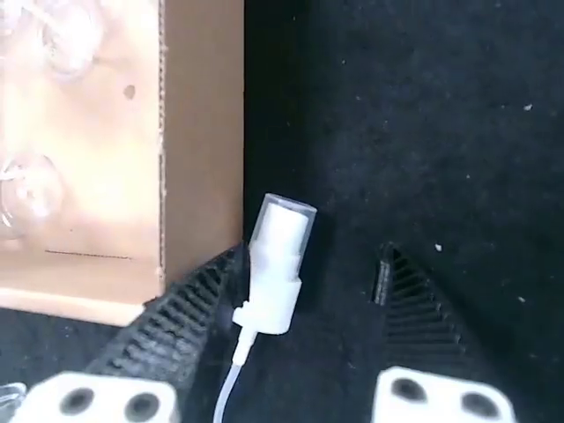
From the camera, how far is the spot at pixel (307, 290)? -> 14.2 cm
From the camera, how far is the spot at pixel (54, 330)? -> 18.8 cm
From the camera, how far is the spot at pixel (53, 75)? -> 18.5 cm
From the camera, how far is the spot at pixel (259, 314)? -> 13.5 cm
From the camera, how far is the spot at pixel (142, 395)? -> 7.6 cm
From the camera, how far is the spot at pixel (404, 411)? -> 7.3 cm
